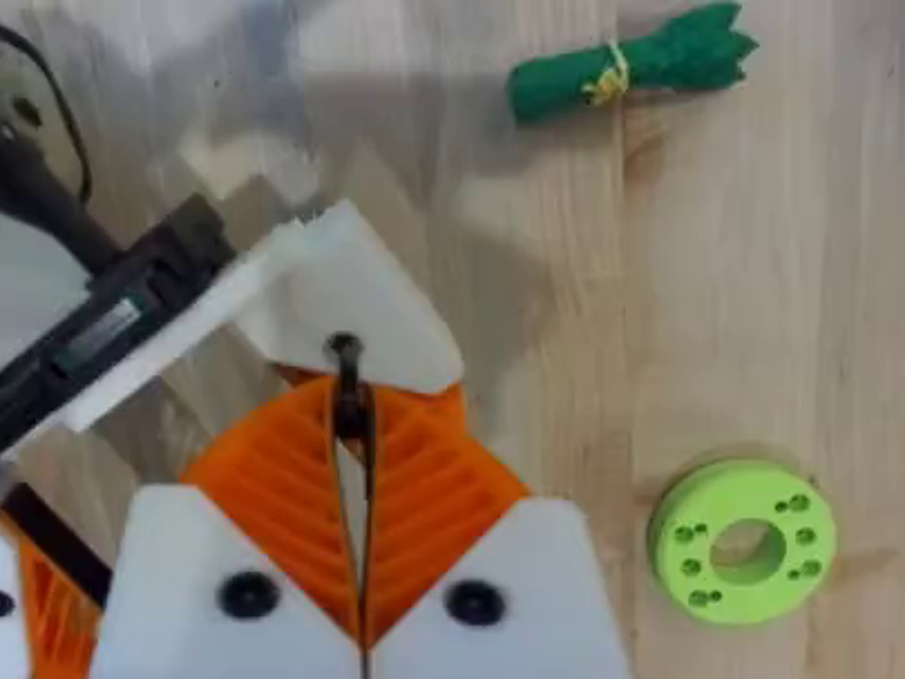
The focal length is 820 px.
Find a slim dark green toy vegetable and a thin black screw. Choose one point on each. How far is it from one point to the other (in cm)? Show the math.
Slim dark green toy vegetable: pixel (633, 70), depth ≈ 33.8 cm
Thin black screw: pixel (349, 403), depth ≈ 18.3 cm
Difference across the image ≈ 17.9 cm
Depth difference = 33.8 − 18.3 = 15.5 cm
Total distance = √(difference across the image² + depth difference²) = √(17.9² + 15.5²) = 23.7 cm
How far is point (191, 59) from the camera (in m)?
0.359
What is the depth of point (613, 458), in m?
0.416
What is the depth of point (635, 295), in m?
0.390
